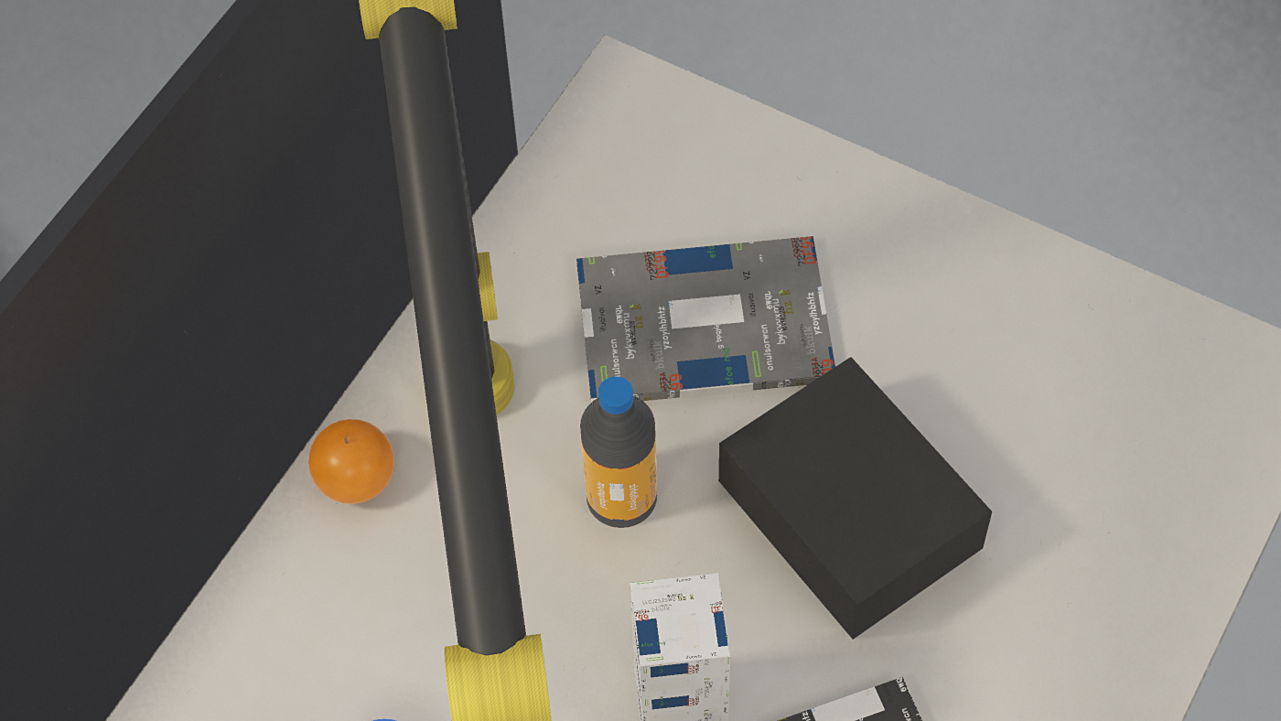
Along the viewing direction, how far away is point column 666, row 305?
A: 4.52 m B: 2.19 m
B

Give me the depth of the book near column 705, row 318.
A: 2.18 m B: 1.03 m
A

Depth of the bottle near column 618, row 456 from the viewer?
A: 1.96 m B: 1.02 m C: 3.79 m
A

What's the range from the camera to point column 968, row 306?
A: 1.44 m B: 2.19 m
B

How far away does the box near column 853, row 496 sit from the point where this was shot?
A: 6.05 m B: 2.01 m C: 3.48 m
B

From the camera, how far is point column 721, row 716?
A: 1.15 m B: 3.18 m C: 1.91 m D: 5.29 m
C

Roughly how far is the book near column 705, row 318 from the box near column 853, row 496 in the actual scene?
A: 0.14 m B: 0.08 m C: 0.51 m D: 0.27 m
D

